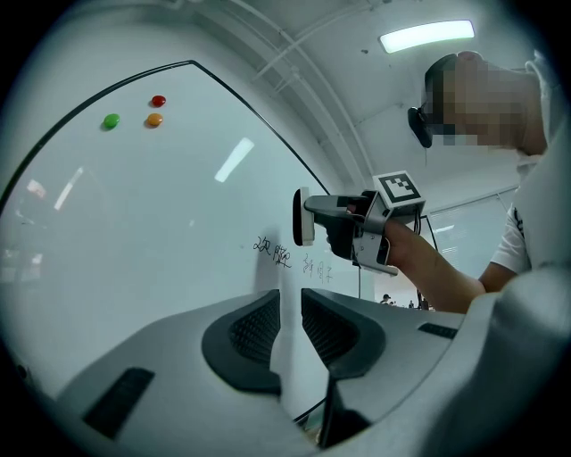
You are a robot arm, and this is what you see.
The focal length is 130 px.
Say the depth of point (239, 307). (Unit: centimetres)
7.1 centimetres
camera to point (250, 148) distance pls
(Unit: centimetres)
30.9 centimetres
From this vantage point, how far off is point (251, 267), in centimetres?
24.4 centimetres
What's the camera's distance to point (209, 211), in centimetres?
20.8 centimetres
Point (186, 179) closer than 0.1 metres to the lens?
Nope
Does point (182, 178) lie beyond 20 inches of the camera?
Nope
